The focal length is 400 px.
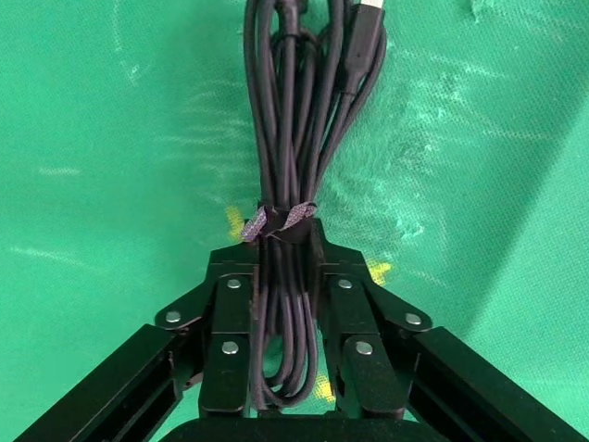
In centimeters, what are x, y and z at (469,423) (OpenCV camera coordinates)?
(3.8, 4.5, 9.1)

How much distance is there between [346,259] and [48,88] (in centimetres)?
15.2

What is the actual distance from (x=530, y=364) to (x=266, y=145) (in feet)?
0.560

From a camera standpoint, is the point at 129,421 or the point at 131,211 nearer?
the point at 129,421

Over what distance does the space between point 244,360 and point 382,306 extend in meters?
0.045

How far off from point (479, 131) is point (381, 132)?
43 millimetres

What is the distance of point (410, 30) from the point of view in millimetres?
176

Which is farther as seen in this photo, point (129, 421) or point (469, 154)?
point (469, 154)

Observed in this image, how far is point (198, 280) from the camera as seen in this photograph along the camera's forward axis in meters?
0.194

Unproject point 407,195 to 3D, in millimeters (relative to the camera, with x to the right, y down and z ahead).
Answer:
(51, -12, 191)

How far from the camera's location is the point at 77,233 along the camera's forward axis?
18.6 centimetres

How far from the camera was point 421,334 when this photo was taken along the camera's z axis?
10.5 cm

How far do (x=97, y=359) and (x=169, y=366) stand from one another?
0.413 feet

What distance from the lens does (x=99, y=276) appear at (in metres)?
0.190

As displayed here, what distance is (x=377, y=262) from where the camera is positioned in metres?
0.197

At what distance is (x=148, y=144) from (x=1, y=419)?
0.171 metres

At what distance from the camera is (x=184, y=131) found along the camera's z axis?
0.594ft

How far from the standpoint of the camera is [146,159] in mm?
182

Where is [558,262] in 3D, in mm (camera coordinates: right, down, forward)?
(122, 19, 197)

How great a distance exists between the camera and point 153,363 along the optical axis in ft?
0.296
